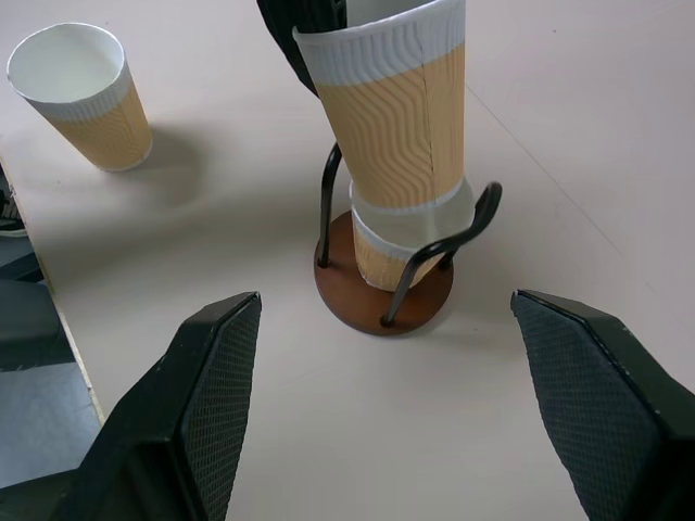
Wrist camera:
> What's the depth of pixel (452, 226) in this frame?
Approximately 8.7 in.
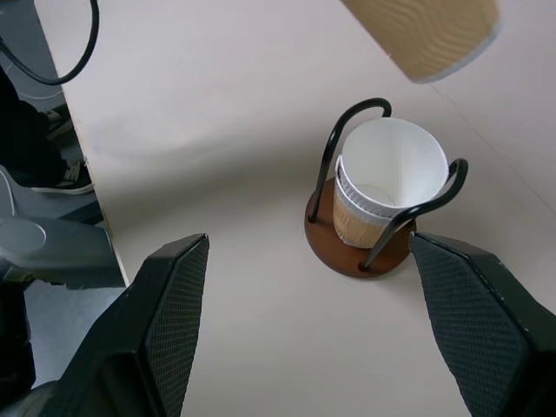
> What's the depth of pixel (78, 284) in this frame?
Approximately 18.8 in.
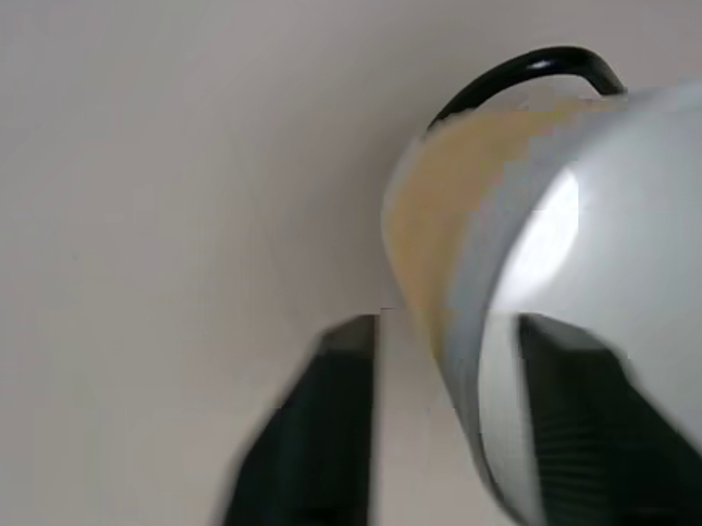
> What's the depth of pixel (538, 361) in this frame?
Approximately 3.3 in.
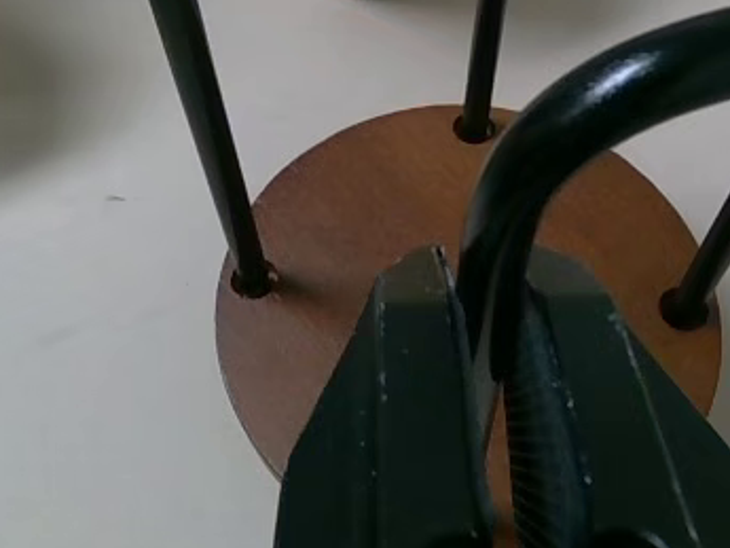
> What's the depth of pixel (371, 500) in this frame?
Approximately 2.5 in.
